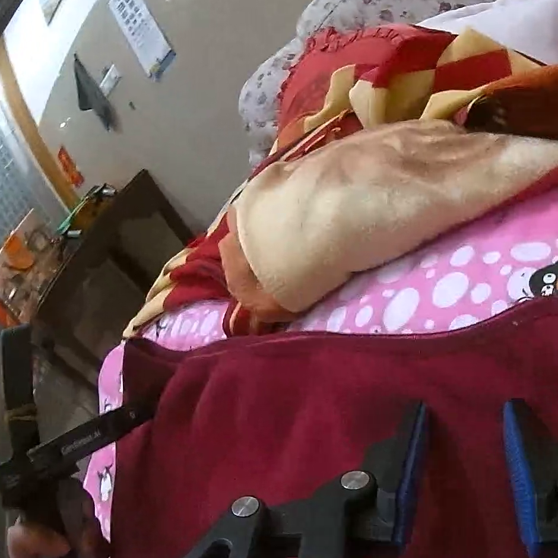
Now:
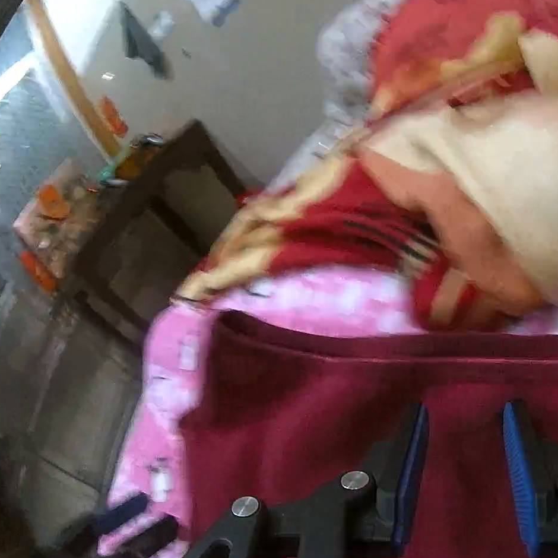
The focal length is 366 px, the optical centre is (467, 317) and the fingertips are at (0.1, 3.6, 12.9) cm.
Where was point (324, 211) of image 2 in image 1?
[194, 259]
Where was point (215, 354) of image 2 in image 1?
[129, 371]
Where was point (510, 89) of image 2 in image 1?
[341, 135]
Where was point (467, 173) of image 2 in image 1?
[245, 225]
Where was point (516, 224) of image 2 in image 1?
[261, 259]
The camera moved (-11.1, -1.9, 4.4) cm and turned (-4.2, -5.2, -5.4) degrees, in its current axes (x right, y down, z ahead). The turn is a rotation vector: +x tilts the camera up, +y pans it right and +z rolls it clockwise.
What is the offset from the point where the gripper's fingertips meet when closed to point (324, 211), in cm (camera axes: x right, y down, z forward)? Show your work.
Match in image 1: (194, 259)
Lens distortion: too large to triangulate
Depth ~ 22.0 cm
Right of the camera ~ -9.4 cm
Down from the camera ~ -7.0 cm
From the fingertips = (right, down, depth) - fingertips = (-9.4, -7.0, 22.0) - (0.1, 3.6, 12.9) = (-9.5, -10.6, 9.1) cm
If I closed now, would that point be between the fingertips? no
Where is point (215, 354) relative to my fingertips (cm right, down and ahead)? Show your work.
Match in image 1: (129, 371)
Lens distortion: significant, but it mostly cancels in the depth
With the camera's turn undone = (129, 371) rotated by (4.2, 5.2, 5.4) degrees = (185, 313)
Parallax in y = 313 - 354 = -41 px
Pixels from centre = 313 - 317 = -4 px
Depth = (focal length * move down - pixels from centre * move ahead) / parallax = (366 * (-1.9) - (-4) * 4.4) / (-41) = (-695.4 - (-17.6)) / (-41) = -677.8 / (-41) = 16.5 cm
Right of the camera ~ -13.8 cm
Down from the camera ~ 2.0 cm
From the fingertips = (right, down, depth) - fingertips = (-13.8, 2.0, 16.5) - (0.1, 3.6, 12.9) = (-13.9, -1.6, 3.6) cm
If I closed now, would that point be between the fingertips? no
